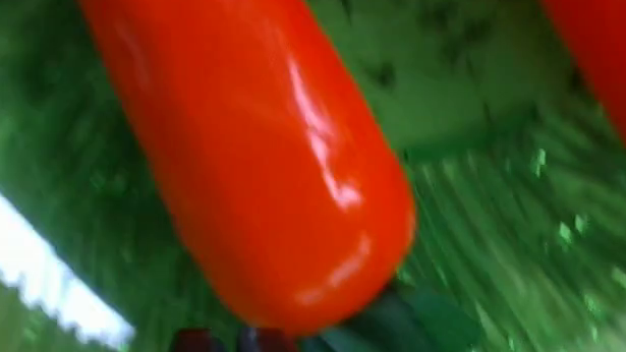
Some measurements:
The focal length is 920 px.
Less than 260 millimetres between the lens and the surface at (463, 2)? Yes.
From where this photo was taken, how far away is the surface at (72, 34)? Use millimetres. 173 millimetres.
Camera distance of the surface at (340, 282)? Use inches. 6.1 inches.
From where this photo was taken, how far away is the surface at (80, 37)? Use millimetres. 173 millimetres.
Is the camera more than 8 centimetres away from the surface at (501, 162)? Yes.
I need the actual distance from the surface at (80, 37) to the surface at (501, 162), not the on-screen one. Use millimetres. 86 millimetres.
